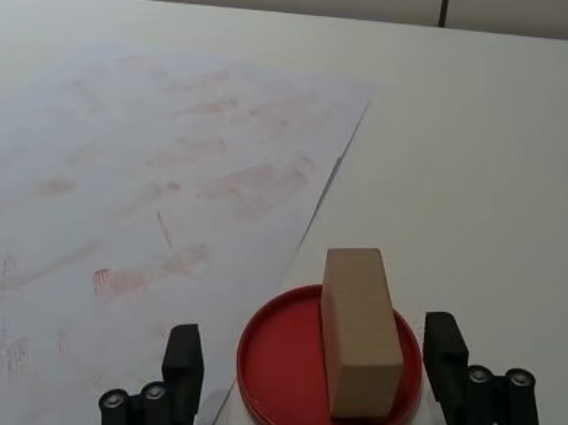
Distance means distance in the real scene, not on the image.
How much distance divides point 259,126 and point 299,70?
6.8 cm

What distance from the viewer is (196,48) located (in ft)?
1.275

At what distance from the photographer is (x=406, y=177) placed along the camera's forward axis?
286 millimetres

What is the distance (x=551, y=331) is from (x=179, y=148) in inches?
7.77

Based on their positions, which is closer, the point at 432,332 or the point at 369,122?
the point at 432,332

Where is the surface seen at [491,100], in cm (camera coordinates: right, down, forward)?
(12.4, -6.7, 33.6)

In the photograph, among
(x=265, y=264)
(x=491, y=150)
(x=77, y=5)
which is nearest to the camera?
(x=265, y=264)

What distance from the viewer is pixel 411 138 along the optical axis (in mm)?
309

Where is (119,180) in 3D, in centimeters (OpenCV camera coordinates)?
(-8.2, -1.6, 28.7)

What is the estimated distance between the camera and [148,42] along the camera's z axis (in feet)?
1.301

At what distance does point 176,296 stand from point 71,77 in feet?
0.649

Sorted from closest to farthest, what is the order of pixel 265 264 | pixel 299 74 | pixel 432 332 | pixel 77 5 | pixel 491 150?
pixel 432 332
pixel 265 264
pixel 491 150
pixel 299 74
pixel 77 5

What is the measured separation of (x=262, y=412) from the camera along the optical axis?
0.617 feet

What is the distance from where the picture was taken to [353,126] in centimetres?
31.8

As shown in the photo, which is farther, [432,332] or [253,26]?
[253,26]

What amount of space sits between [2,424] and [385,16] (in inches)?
13.97

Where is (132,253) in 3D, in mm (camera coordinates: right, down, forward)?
(-66, 18, 251)

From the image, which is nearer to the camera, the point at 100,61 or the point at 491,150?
the point at 491,150

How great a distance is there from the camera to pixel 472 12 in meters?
0.399

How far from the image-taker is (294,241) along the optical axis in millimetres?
255

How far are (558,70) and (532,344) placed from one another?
21.9 cm

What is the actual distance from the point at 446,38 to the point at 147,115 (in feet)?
0.704

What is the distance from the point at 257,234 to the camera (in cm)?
25.9
